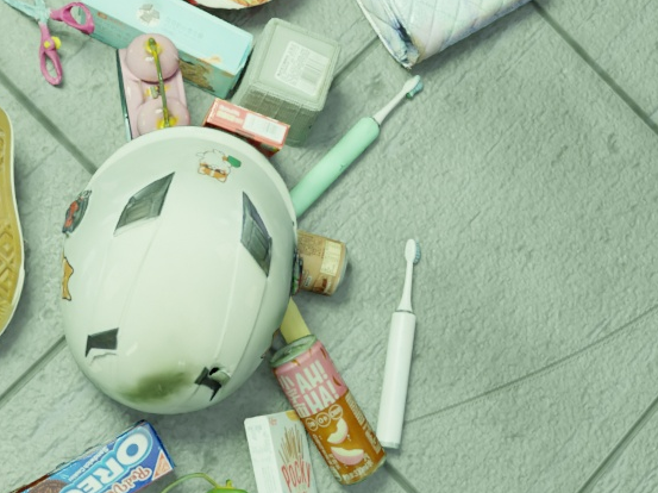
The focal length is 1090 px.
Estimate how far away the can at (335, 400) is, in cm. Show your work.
Edges: (288, 343), (367, 477)
Physical span across the view ≈ 15.5 cm
Span in the image = sqrt((367 - 288)^2 + (477 - 343)^2) = 156 px
Depth = focal length * physical span / span in the image = 1090 * 15.5 / 156 = 108.3 cm
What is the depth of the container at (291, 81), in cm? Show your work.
Edges: (333, 41), (291, 143)
Physical span across the view ≈ 11.3 cm
Span in the image = sqrt((333 - 291)^2 + (143 - 41)^2) = 110 px
Depth = focal length * physical span / span in the image = 1090 * 11.3 / 110 = 112.0 cm
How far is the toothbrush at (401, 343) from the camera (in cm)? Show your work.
Edges: (413, 239), (386, 448)
Physical span across the view ≈ 22.1 cm
Span in the image = sqrt((413 - 386)^2 + (448 - 239)^2) = 211 px
Depth = focal length * physical span / span in the image = 1090 * 22.1 / 211 = 114.2 cm
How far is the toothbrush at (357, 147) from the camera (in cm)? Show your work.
Edges: (421, 75), (293, 206)
Physical span across the view ≈ 19.5 cm
Span in the image = sqrt((421 - 293)^2 + (206 - 75)^2) = 183 px
Depth = focal length * physical span / span in the image = 1090 * 19.5 / 183 = 116.1 cm
